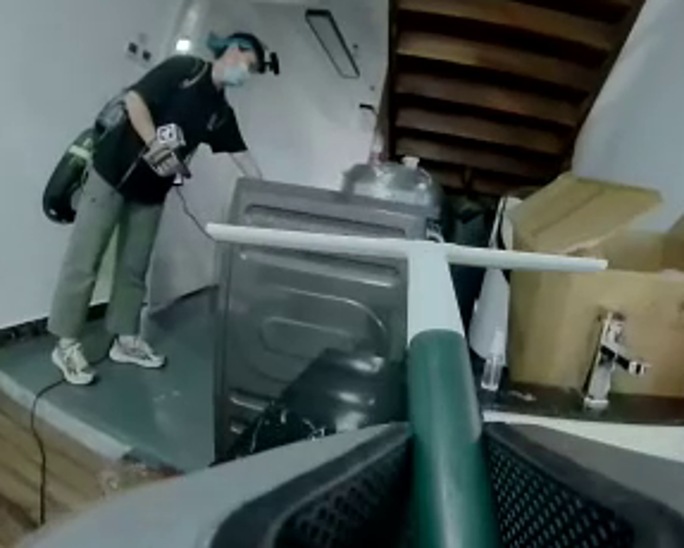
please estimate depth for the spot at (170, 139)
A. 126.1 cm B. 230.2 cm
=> A
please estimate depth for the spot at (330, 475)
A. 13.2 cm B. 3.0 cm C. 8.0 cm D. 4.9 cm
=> C
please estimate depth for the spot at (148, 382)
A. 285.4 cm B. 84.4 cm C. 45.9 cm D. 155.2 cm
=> D
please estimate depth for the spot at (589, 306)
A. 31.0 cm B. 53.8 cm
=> B
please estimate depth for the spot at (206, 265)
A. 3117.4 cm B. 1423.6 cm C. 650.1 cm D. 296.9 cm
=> D
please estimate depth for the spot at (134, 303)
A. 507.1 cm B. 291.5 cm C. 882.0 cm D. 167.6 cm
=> D
